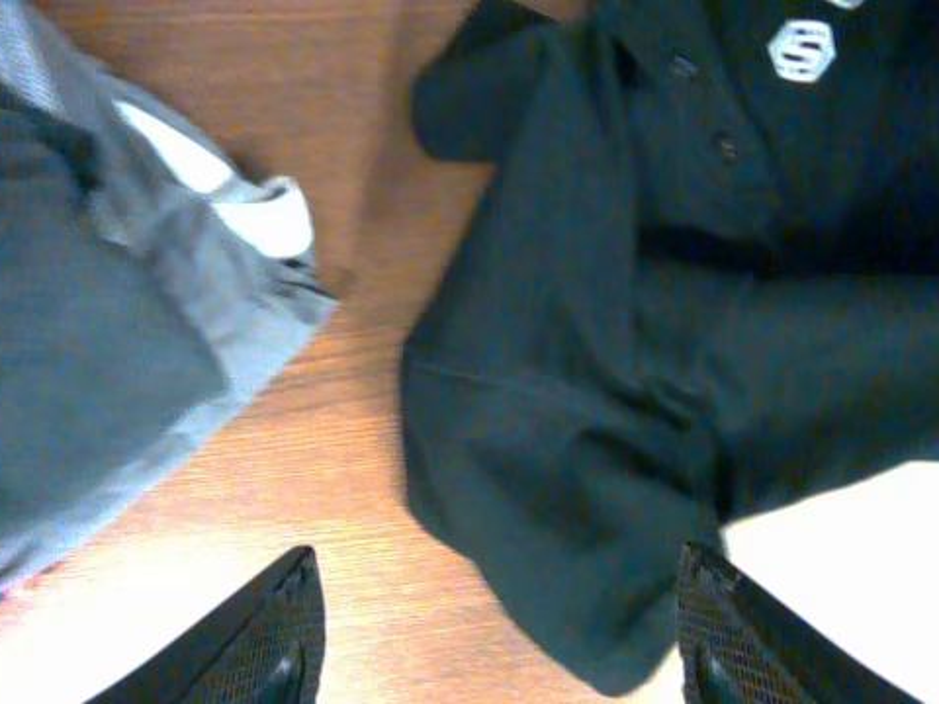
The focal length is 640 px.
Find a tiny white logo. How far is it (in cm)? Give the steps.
Position in the image: (801, 47)
Edge pixels: (769, 51), (836, 51)
Size in the image = 836 − 769 = 67 px
Physical size ≈ 3.1 cm
Depth = focal length × physical size / size in the image = 640 × 3.1 / 67 = 29.6 cm
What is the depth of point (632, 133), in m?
0.276
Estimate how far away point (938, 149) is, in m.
0.290
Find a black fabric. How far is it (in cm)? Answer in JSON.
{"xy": [779, 296], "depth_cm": 26.8}
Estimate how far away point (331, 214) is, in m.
0.280
